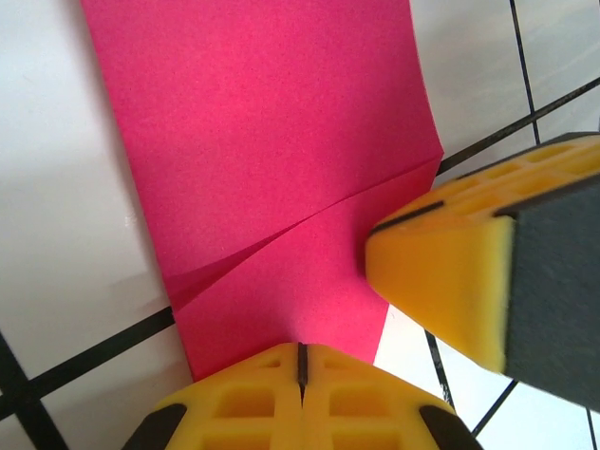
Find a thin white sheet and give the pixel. This photo doesn't show any thin white sheet.
Point to a folded magenta sheet, then give the depth in centimeters. (280, 139), 9.2 cm
I'd like the distance from the camera to the point at (76, 84). Roughly 6.9 cm.
